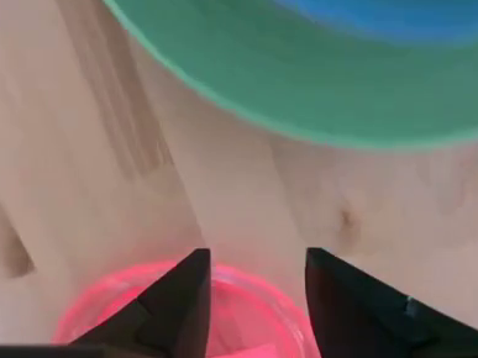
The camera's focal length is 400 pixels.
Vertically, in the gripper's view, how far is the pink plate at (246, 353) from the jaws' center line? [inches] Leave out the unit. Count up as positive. -4.4
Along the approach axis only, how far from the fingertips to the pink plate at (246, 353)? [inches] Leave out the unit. 3.4
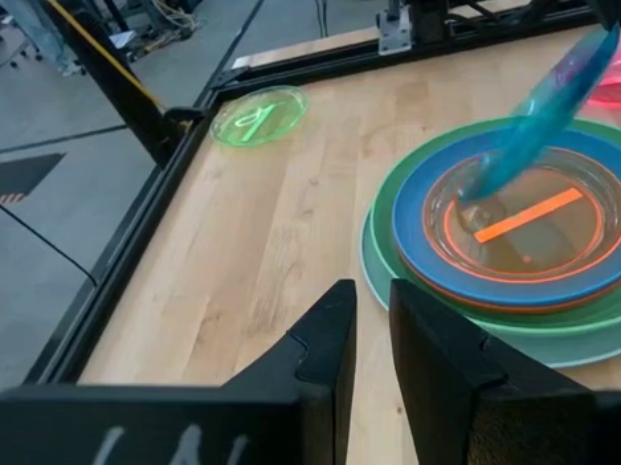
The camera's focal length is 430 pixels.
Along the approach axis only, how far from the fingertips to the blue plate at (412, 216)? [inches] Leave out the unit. 10.4
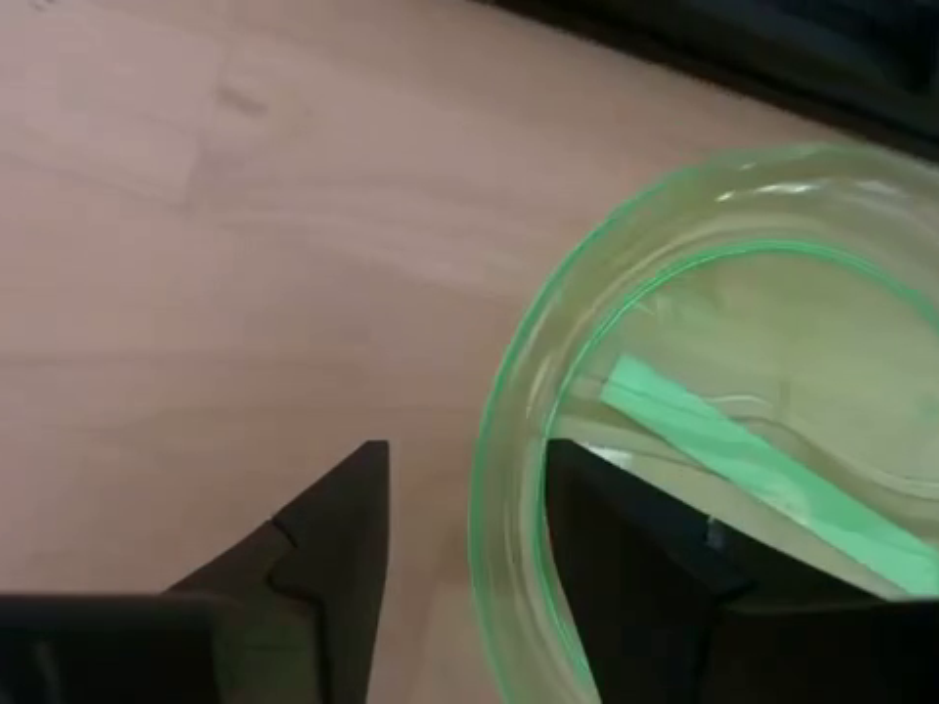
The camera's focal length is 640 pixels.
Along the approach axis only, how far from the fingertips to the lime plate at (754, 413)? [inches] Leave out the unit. 1.0
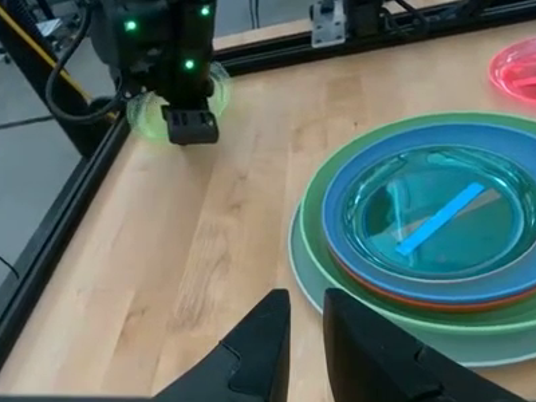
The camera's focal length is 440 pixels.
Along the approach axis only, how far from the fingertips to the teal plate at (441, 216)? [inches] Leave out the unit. 10.2
